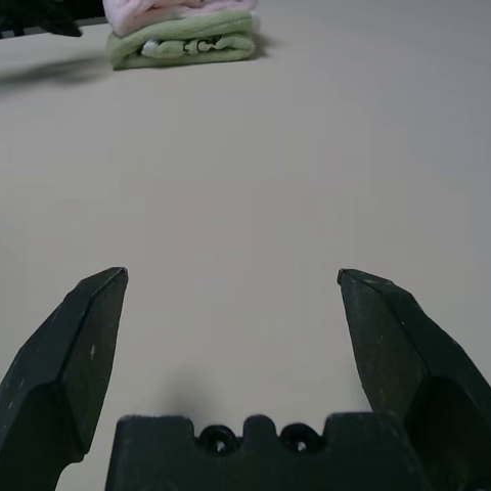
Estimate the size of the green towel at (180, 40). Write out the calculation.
Real size ~ 16.6 cm
Opposite edges: (106, 48), (251, 34)
Size in pixels = sqrt((251 - 106)**2 + (48 - 34)**2) = 146 px
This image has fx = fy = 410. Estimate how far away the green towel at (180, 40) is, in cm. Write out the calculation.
Distance from the camera = focal length * real size / size in pixels = 410 * 16.6 / 146 = 46.6 cm
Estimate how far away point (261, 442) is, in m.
0.06
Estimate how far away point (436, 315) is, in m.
0.17
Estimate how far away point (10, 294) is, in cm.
20.0
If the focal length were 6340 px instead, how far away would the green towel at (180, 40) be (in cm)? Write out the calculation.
Distance from the camera = focal length * real size / size in pixels = 6340 * 16.6 / 146 = 720.8 cm
